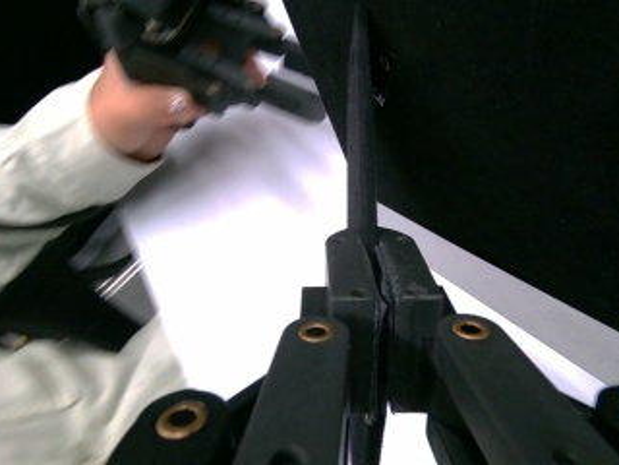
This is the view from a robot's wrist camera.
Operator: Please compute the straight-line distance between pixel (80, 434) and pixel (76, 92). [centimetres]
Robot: About 23 cm apart.
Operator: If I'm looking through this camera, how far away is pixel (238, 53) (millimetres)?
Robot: Looks like 240 mm.
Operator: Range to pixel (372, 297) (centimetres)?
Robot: Its depth is about 8 cm.
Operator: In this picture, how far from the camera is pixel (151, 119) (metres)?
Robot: About 0.28 m from the camera.
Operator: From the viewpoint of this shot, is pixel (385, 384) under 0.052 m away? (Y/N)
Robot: N.
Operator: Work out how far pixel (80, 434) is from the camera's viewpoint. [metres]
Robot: Roughly 0.28 m.
